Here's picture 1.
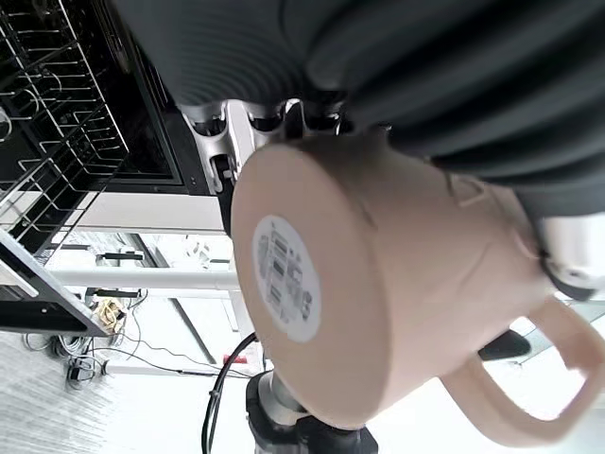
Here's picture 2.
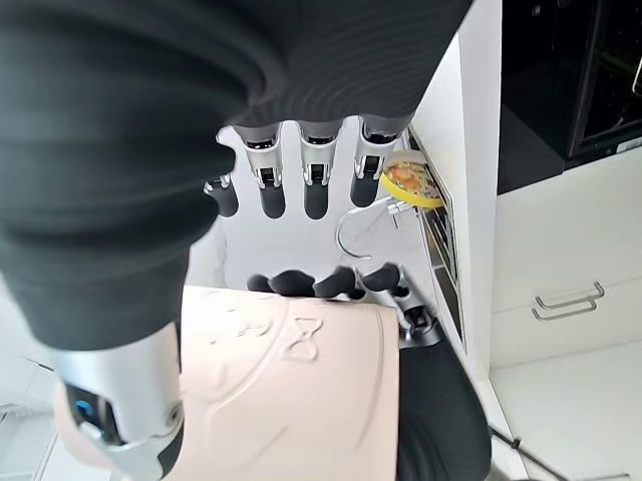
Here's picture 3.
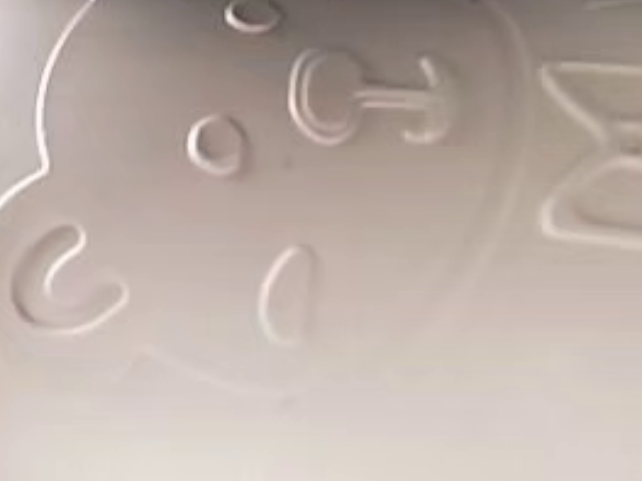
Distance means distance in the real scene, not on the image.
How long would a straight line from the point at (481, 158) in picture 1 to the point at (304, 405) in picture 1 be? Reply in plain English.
Straight line: 9.4 cm.

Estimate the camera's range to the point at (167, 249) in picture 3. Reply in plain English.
Estimated at 9.6 cm.

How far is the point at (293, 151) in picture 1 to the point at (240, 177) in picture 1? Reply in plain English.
They're about 3.2 cm apart.

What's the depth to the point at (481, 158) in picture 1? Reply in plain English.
6.3 cm or so.

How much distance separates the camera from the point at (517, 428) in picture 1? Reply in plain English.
8.5 cm from the camera.

